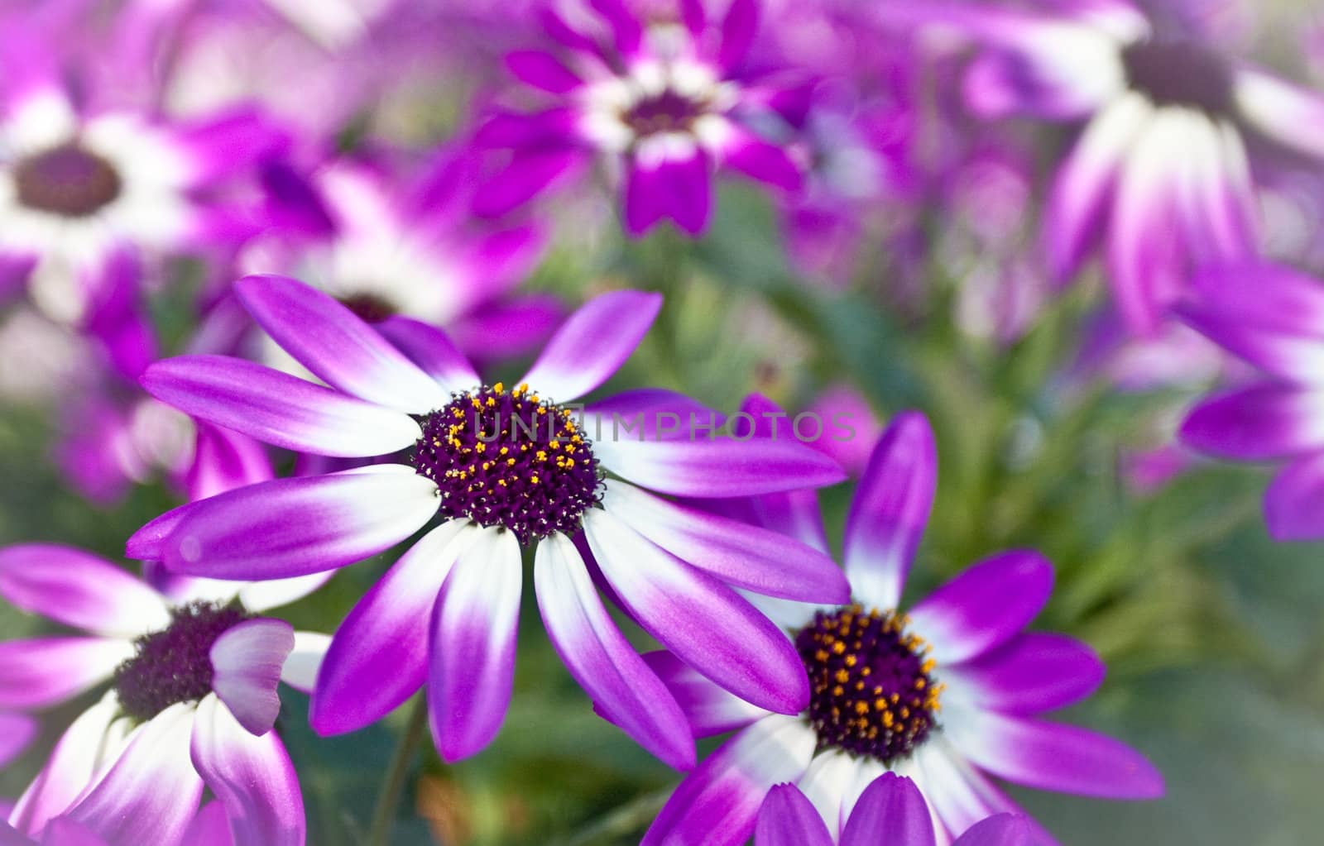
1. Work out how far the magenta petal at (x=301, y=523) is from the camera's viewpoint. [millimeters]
That's 107 millimeters.
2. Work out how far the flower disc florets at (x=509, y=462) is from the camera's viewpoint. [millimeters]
That's 118 millimeters.
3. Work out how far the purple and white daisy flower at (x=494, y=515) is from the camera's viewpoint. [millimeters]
That's 116 millimeters.
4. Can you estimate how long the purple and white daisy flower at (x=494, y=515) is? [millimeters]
About 51 millimeters, I think.
